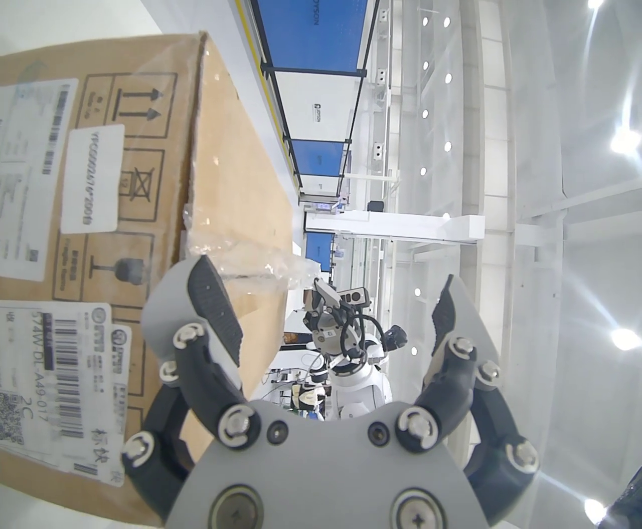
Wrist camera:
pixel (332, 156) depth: 434 cm.
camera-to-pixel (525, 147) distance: 443 cm.
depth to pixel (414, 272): 682 cm.
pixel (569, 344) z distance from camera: 363 cm.
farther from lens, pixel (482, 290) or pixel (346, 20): Pixel (482, 290).
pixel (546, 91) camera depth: 384 cm.
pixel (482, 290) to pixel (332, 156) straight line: 411 cm.
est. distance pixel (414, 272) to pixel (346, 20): 587 cm.
